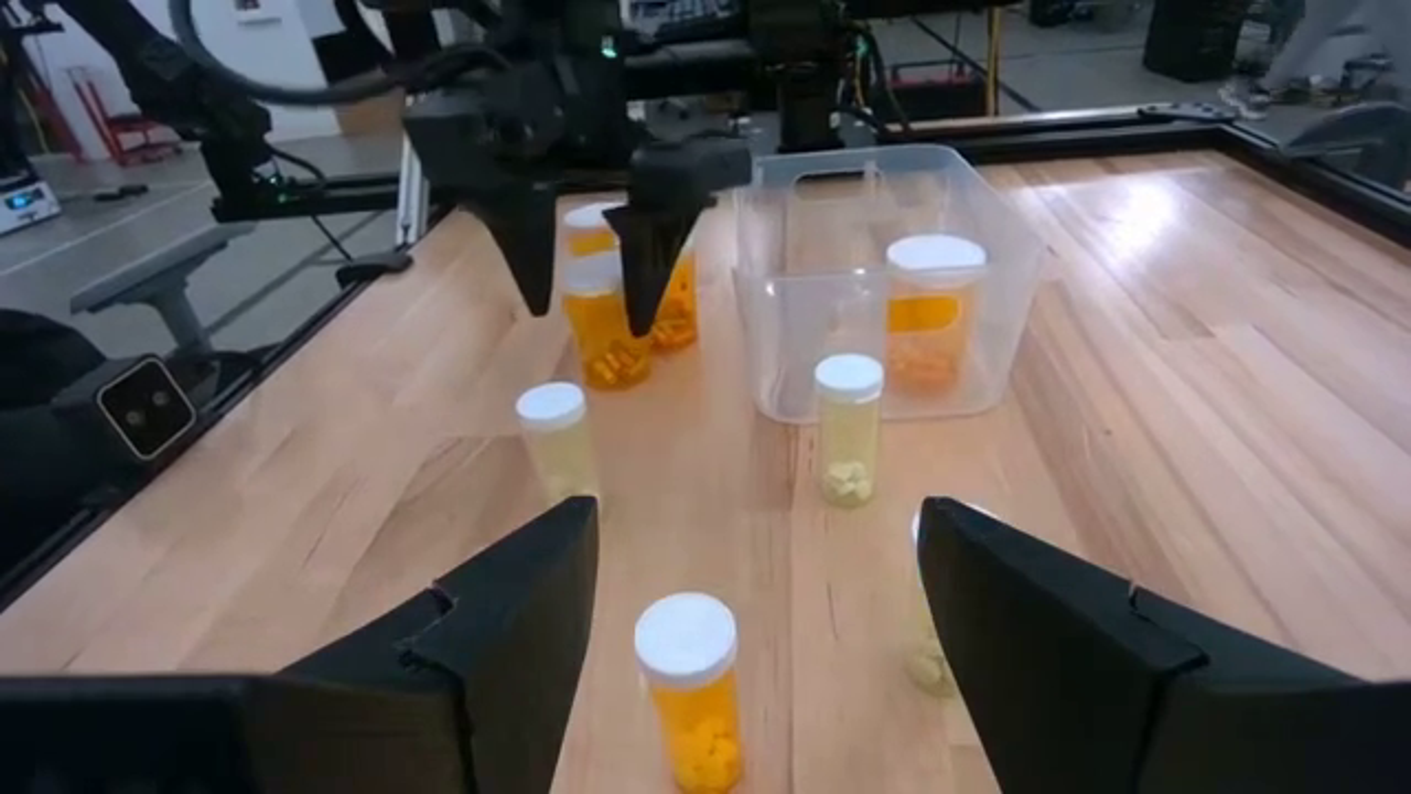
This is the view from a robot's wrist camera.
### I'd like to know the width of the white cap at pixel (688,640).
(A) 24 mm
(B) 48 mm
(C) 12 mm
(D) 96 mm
(A) 24 mm

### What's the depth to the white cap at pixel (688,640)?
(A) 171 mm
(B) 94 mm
(A) 171 mm

